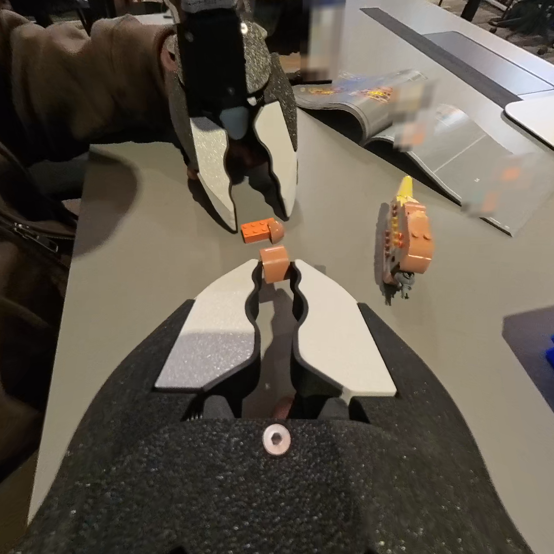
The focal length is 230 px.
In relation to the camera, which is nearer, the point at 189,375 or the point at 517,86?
the point at 189,375

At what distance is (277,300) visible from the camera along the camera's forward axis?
191 millimetres

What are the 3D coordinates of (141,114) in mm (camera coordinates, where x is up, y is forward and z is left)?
(184, 263, 153)

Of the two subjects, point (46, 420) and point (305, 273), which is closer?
point (305, 273)

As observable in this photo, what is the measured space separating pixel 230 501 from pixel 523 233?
0.319 m

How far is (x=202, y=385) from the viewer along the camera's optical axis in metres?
0.064

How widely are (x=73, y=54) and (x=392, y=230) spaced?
0.343 m

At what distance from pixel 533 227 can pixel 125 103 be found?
0.441m

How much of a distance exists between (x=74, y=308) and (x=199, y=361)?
7.08 inches

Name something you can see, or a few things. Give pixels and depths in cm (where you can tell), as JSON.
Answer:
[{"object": "open booklet", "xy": [389, 110]}, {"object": "brown curved brick", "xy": [273, 267], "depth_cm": 14.1}]

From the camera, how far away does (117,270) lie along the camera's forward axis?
203 millimetres

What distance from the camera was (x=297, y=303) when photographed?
103mm

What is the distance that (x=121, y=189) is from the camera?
0.252 metres

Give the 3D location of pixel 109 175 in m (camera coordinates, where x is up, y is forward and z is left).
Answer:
(0.115, 0.263, 0.190)

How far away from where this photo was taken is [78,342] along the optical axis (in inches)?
6.79

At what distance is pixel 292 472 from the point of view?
0.045 m

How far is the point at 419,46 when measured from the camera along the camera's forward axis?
1.468 ft

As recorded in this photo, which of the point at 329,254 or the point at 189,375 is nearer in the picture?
the point at 189,375
